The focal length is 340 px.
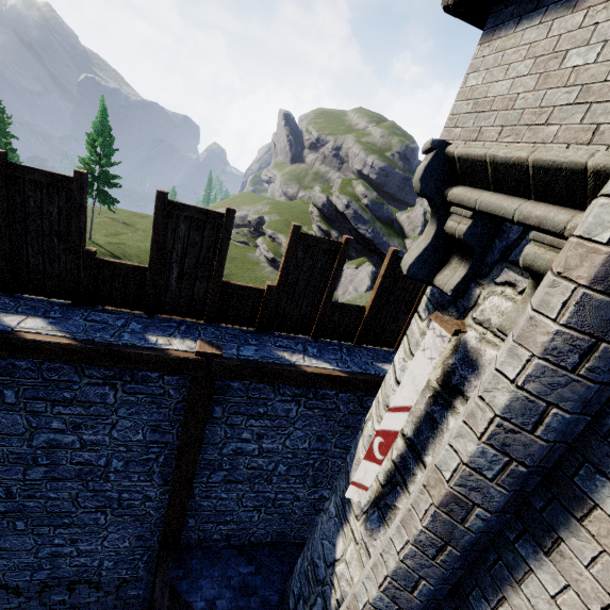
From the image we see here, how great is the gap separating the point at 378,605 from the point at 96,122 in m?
44.3

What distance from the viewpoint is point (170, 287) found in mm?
5605

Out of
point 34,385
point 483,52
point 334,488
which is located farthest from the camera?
point 334,488

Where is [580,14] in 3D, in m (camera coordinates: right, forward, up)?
(1.89, 2.47, 2.00)

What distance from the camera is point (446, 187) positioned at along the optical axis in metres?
3.59

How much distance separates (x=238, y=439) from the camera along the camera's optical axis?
20.0 feet

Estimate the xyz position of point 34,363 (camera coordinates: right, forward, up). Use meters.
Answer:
(-3.81, 4.62, -0.83)

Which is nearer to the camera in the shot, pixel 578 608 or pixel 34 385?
pixel 578 608

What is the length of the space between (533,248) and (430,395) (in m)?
1.93

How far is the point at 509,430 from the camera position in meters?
2.37

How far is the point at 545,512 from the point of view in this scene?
2506 millimetres

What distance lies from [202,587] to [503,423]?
7.25 metres

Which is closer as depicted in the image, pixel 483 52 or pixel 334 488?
pixel 483 52

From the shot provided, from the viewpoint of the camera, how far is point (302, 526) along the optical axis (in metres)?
7.71

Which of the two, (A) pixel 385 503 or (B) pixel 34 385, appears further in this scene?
(B) pixel 34 385

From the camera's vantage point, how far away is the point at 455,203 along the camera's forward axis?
11.3 feet

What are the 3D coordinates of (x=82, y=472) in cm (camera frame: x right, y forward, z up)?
(-383, 564, -288)

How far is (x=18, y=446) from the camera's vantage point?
16.9ft

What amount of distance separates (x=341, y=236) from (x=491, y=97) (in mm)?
52250

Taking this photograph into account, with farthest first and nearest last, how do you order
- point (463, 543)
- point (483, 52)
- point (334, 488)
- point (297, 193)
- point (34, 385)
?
1. point (297, 193)
2. point (334, 488)
3. point (34, 385)
4. point (483, 52)
5. point (463, 543)

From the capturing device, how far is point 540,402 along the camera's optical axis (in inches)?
88.4

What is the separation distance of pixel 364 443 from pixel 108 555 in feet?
19.9

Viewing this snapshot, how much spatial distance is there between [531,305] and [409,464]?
2480 mm
